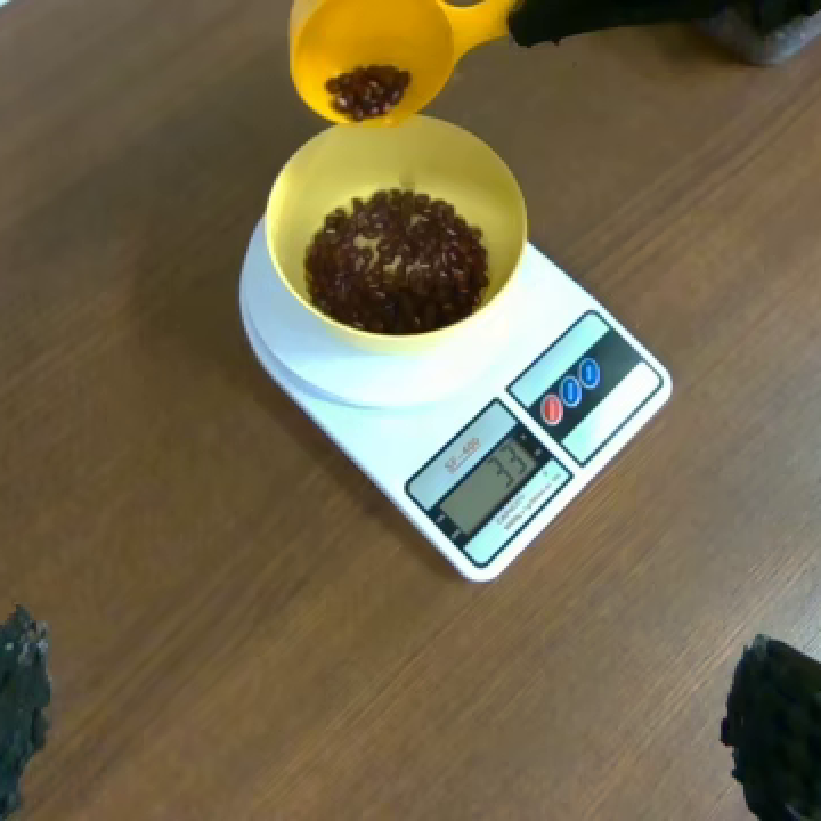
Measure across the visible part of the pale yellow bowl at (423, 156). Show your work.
Actual size: about 12.0 cm
Edge pixels: (271, 251), (524, 221)
Size in pixels = sqrt((524 - 271)^2 + (251 - 221)^2) = 255 px
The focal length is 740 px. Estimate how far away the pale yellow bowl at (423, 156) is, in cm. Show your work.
Distance = focal length * actual size / size in pixels = 740 * 12.0 / 255 = 34.8 cm
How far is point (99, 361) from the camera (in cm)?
40.8
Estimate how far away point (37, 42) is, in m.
0.484
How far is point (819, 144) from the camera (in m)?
0.462
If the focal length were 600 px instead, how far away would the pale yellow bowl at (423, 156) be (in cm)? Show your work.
Distance = focal length * actual size / size in pixels = 600 * 12.0 / 255 = 28.2 cm
